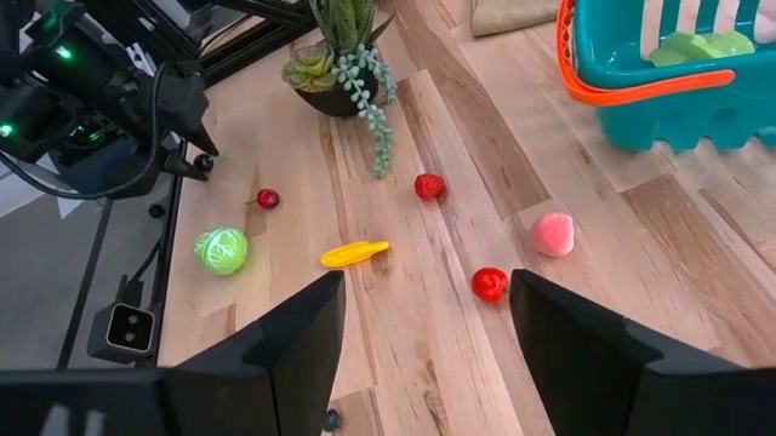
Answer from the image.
Q: If a waterline drawn on the image rose steadily from its bottom edge, which of the small red berry located at (268, 199) or the red tomato located at (489, 280) would it reach first?
A: the red tomato
Q: To centre the pink ball located at (551, 235) in a zoomed-in view, which direction should the view window pan, right or left?
A: right
Q: If this photo were rotated 90 degrees counterclockwise, would the small red berry located at (268, 199) end up above or below the red tomato located at (489, 280)?
A: below
Q: Would you agree or disagree with calling it a mistake to say the small red berry located at (268, 199) is left of the gripper from the camera's view?
A: disagree
Q: If a fog effect that thickens with distance were added to this image, which of the small red berry located at (268, 199) or the red tomato located at (489, 280) would look more washed out?
A: the small red berry
